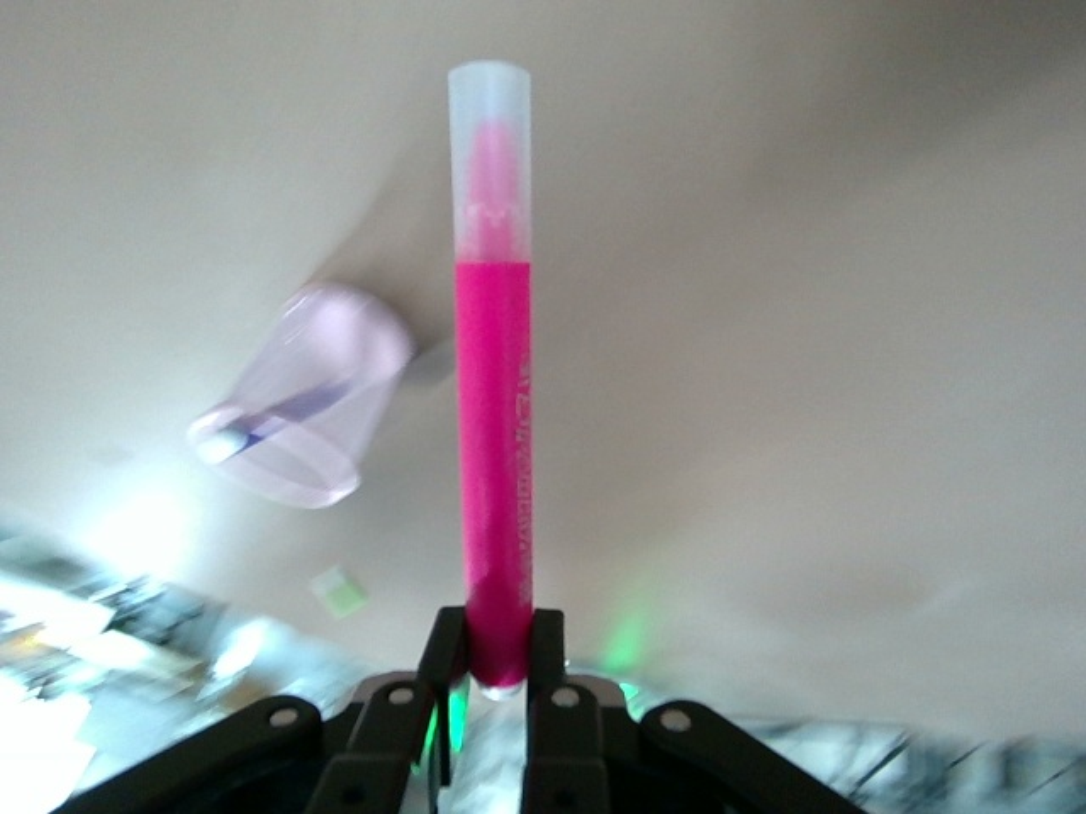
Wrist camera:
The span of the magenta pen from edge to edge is 0.6 inches.
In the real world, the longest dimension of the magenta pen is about 5.1 inches.
